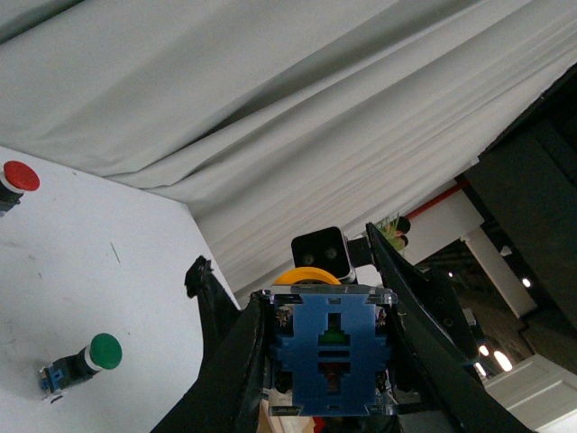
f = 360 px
depth of the point at (43, 125)
a) 159.5 cm b) 86.6 cm c) 47.1 cm
=> c
Camera distance of the point at (307, 190)?
a) 108.8 cm b) 205.6 cm
=> a
Which sits in front relative to the camera, the point at (325, 305) or the point at (264, 98)?
a) the point at (325, 305) b) the point at (264, 98)
=> a
How far is the point at (149, 265) from me, looking through this camera?
a) 64.4 cm b) 105.4 cm c) 172.7 cm d) 282.7 cm
=> a
Is the point at (305, 314) at less than 5 cm from the camera?
a) No b) Yes
=> a
How far does the point at (233, 398) lie from the point of view of this shot?
a) 11.5 cm b) 3.5 cm c) 2.0 cm d) 6.4 cm
=> d
